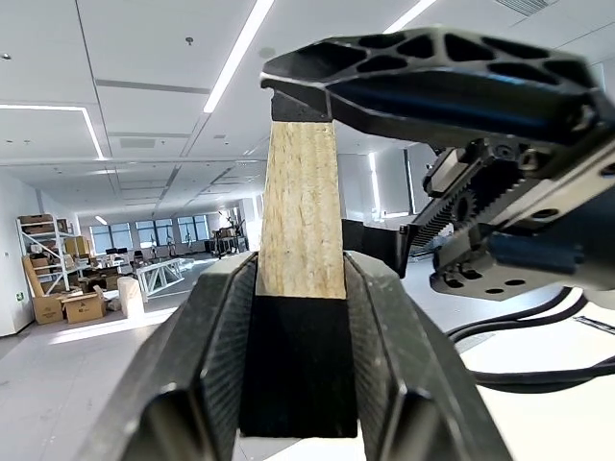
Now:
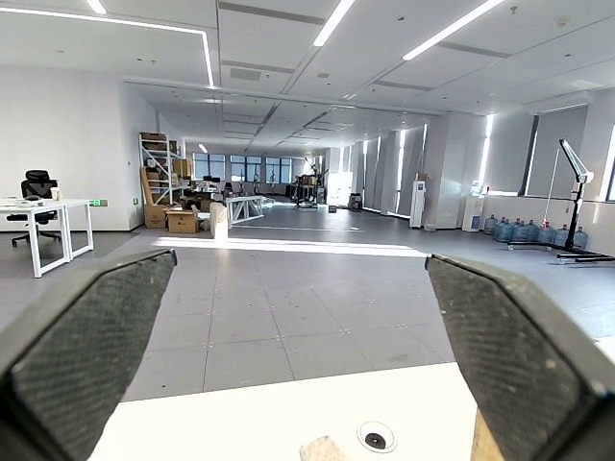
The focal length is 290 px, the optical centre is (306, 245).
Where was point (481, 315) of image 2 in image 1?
on the gripper
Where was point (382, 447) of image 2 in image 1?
out of view
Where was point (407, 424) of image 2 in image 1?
out of view
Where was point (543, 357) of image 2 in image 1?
on the gripper
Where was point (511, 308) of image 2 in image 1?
on the gripper
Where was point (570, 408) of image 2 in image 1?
on the gripper
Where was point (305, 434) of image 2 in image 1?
out of view
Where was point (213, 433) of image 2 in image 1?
out of view
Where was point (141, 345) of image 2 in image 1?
on the gripper
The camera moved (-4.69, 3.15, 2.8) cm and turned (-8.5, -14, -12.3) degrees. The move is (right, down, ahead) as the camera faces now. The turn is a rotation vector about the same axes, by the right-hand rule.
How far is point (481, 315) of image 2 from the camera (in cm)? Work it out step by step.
In image 1: it moves with the camera, so can't triangulate
Depth by eye: about 6.7 cm
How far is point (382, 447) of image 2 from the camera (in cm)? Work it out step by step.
In image 1: out of view, so can't triangulate
Depth by eye: about 41.0 cm
